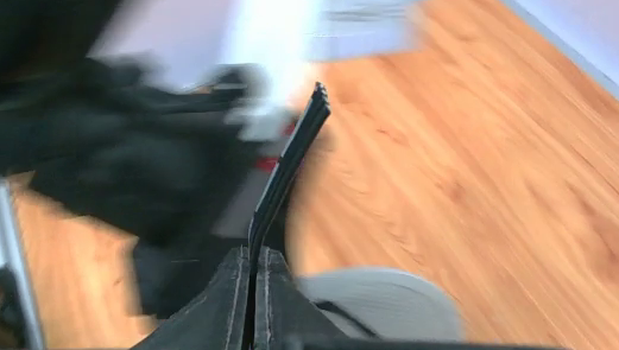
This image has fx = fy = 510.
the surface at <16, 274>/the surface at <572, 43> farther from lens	surface at <572, 43>
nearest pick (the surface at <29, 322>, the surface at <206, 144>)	surface at <206, 144>
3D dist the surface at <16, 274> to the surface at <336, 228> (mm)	355
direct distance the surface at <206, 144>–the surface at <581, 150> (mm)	552
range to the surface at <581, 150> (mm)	614
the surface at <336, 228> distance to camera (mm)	555
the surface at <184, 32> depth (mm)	655
